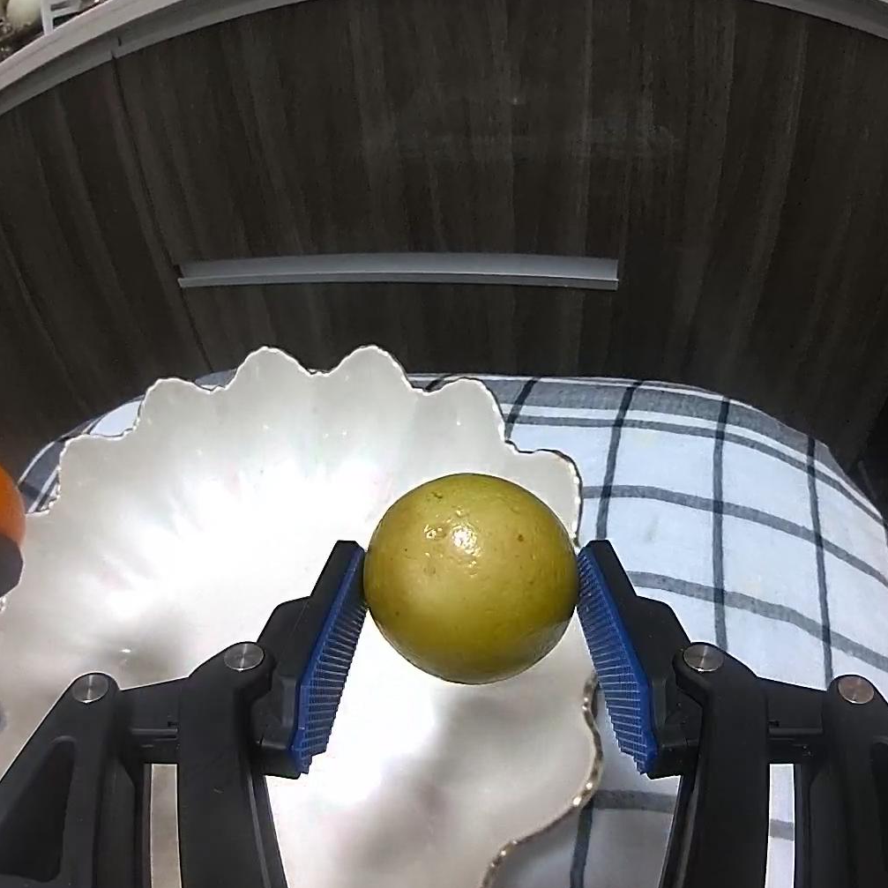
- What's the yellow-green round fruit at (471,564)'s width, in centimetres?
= 4.3
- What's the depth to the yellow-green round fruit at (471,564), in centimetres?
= 9.7
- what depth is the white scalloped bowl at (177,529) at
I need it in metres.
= 0.263
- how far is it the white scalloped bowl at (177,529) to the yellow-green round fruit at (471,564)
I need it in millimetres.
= 235
